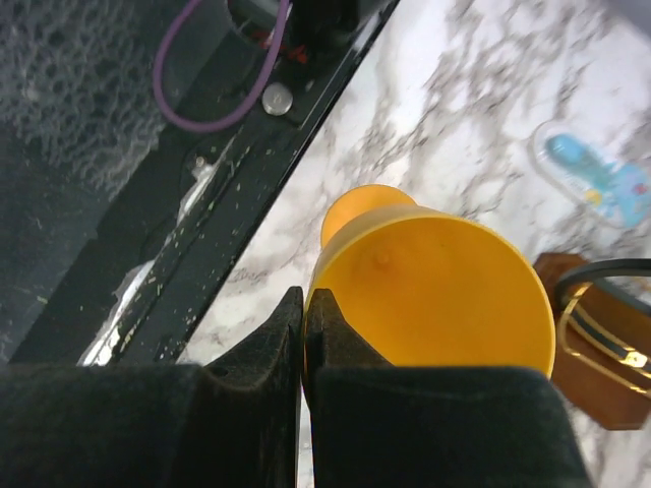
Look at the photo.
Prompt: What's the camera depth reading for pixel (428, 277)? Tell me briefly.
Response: The camera is 7.4 inches from pixel (428, 277).

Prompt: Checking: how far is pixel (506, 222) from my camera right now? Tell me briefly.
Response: Maybe 17.6 inches.

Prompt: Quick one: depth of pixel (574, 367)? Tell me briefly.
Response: Approximately 17.1 inches.

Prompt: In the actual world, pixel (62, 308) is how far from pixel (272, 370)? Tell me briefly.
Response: 14.6 inches

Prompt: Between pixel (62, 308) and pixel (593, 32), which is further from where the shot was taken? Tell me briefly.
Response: Pixel (593, 32) is further.

